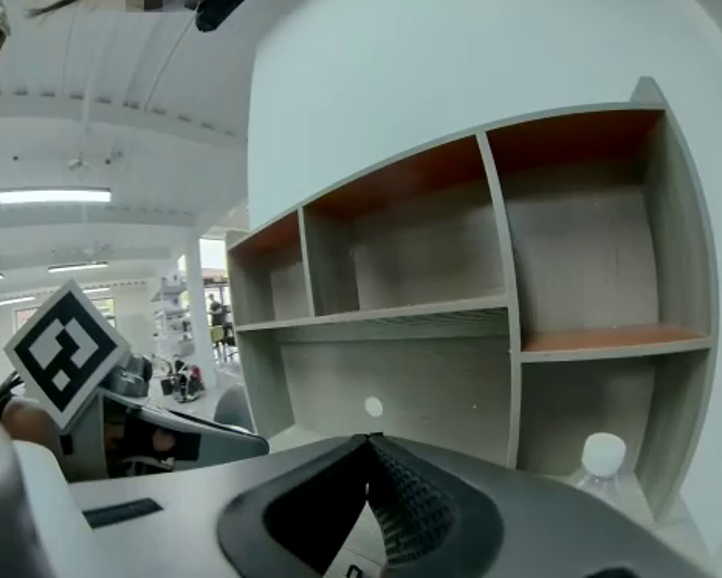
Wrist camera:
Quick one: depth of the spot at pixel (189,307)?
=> Estimated at 329.2 cm.
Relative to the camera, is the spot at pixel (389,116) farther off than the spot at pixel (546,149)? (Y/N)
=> Y
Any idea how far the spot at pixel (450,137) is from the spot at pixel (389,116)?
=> Estimated: 25.7 cm.
